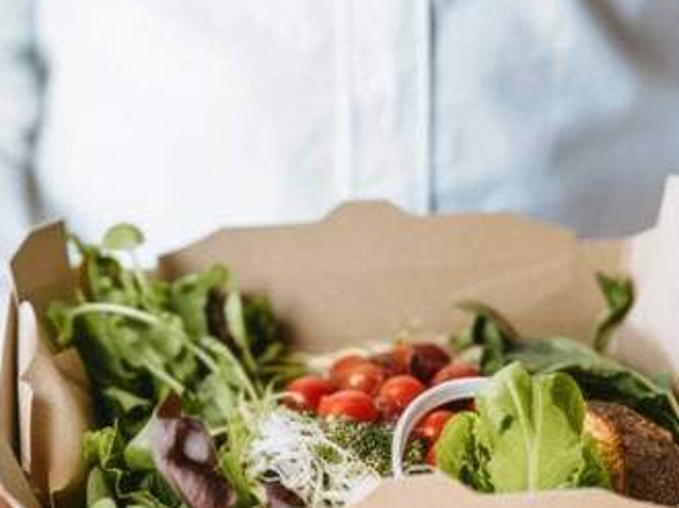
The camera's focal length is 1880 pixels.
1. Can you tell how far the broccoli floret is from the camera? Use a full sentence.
In this image, the depth of the broccoli floret is roughly 519mm.
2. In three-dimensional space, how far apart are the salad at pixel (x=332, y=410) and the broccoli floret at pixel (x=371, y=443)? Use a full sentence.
The estimated distance from the broccoli floret at pixel (x=371, y=443) to the salad at pixel (x=332, y=410) is 24mm.
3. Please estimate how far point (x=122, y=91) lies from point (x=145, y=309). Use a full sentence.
In the real scene, point (x=122, y=91) and point (x=145, y=309) are separated by 79mm, point to point.
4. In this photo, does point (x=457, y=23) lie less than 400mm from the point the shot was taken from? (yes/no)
No
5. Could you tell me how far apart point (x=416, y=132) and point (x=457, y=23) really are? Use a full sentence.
A straight line from point (x=416, y=132) to point (x=457, y=23) would be 36mm long.
